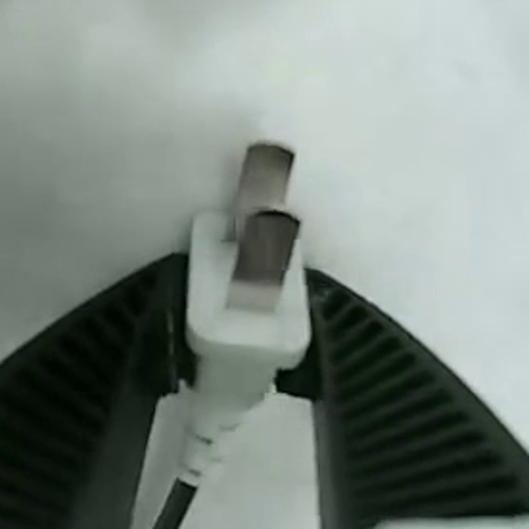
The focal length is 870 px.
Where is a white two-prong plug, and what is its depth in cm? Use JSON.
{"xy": [250, 330], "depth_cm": 11.0}
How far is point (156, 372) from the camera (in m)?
0.11
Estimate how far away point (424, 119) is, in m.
0.11
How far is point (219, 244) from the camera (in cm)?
11.9
